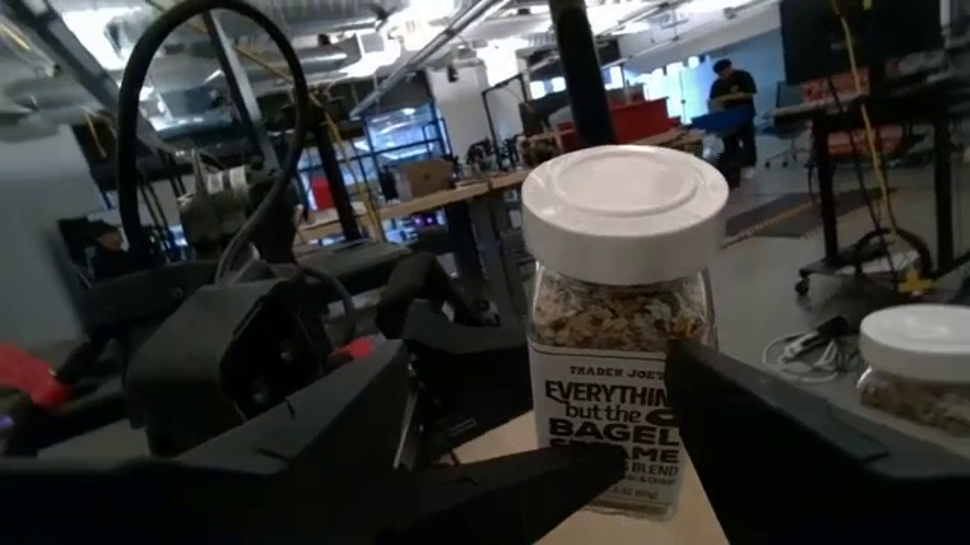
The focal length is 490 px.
If I wanted my jaws lined up with the white-lidded jar at (914, 335), how far would I slide sideways (cm)? Digits only. Positive means right.

+15.8

How far must you still advance to be level with the white-lidded jar at (914, 335) (cm)? Digits only.

7.6

